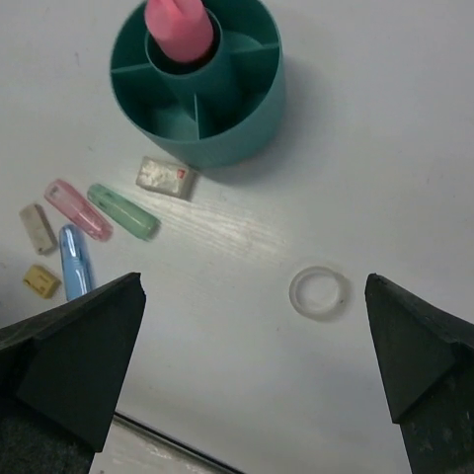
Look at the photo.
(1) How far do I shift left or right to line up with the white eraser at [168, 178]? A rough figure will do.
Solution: left by 0.10 m
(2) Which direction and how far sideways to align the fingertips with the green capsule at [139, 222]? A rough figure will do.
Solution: left by 0.13 m
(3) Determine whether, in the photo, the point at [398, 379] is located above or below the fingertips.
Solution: below
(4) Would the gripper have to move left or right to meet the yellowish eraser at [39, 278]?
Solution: left
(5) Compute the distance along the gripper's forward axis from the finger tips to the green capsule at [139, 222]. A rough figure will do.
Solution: about 0.18 m
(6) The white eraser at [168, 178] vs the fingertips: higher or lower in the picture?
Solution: higher
